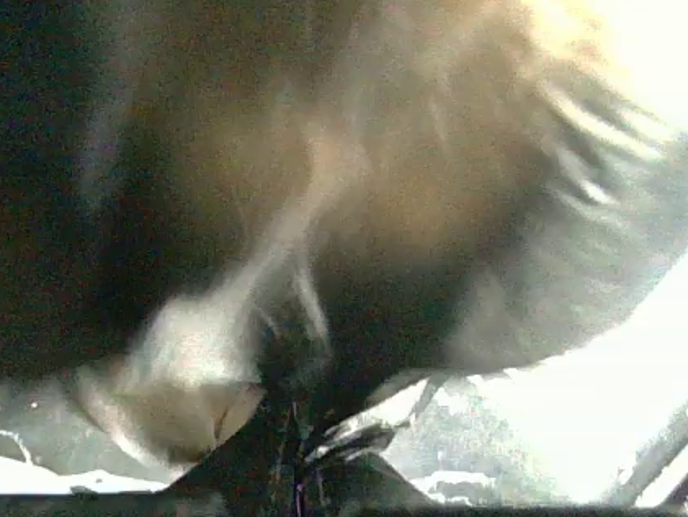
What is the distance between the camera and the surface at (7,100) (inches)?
8

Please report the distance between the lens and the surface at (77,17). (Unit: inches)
8

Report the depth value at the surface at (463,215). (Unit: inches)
9

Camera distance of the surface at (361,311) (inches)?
9

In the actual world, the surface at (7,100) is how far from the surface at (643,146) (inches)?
8

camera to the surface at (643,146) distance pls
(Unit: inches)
9

